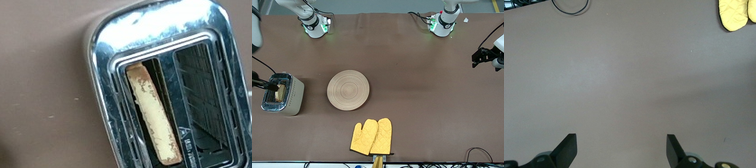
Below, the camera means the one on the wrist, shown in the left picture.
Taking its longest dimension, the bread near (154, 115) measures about 12 cm.
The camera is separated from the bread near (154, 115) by 37 cm.
